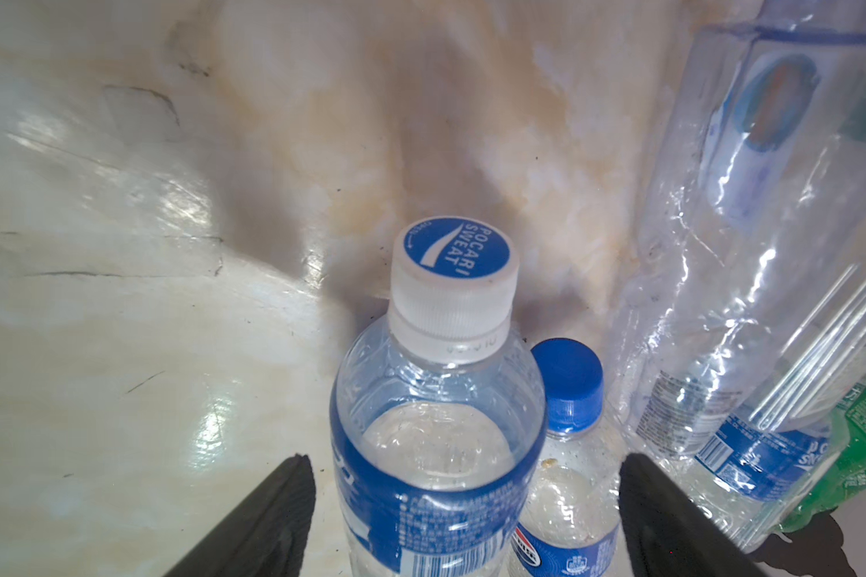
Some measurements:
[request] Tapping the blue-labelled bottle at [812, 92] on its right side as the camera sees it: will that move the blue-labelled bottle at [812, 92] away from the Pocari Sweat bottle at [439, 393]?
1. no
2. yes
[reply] 1.
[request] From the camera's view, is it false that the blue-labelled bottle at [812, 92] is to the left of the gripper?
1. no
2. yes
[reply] 2.
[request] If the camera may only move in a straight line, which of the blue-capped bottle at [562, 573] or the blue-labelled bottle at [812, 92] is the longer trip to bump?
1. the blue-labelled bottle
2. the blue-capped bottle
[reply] 2.
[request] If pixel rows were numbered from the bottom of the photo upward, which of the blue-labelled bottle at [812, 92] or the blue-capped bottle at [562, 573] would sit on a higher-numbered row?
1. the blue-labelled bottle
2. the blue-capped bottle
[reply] 1.
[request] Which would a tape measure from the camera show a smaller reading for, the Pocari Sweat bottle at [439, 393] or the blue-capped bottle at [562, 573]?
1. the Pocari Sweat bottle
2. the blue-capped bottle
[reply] 1.
